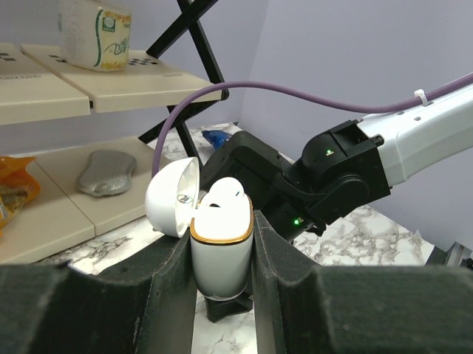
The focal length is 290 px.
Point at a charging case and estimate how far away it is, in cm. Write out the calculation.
Pixel: (220, 224)
Edges: (167, 165), (248, 276)
Apparent size = √((248 − 167)² + (276 − 165)²) = 137 px
True size ≈ 5.0 cm
Distance = focal length × true size / apparent size = 290 × 5.0 / 137 = 10.6 cm
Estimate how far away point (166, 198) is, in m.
0.09
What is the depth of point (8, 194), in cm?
41.1
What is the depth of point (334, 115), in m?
0.81
